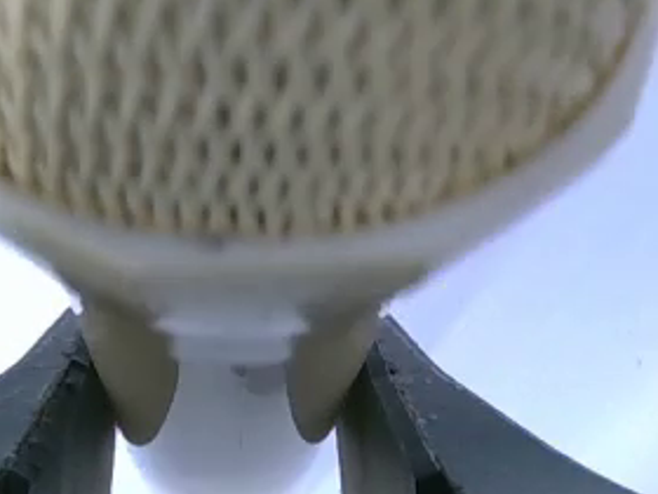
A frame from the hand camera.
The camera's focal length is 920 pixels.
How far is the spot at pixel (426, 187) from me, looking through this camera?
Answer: 2.7 inches
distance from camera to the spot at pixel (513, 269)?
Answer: 8.6 inches
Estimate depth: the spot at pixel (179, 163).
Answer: 2.5 inches
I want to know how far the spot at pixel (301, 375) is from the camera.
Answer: 4.0 inches
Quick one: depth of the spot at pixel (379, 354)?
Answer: 4.5 inches
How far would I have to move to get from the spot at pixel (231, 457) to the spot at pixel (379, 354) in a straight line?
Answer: 0.9 inches
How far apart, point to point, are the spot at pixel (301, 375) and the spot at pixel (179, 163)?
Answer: 1.7 inches
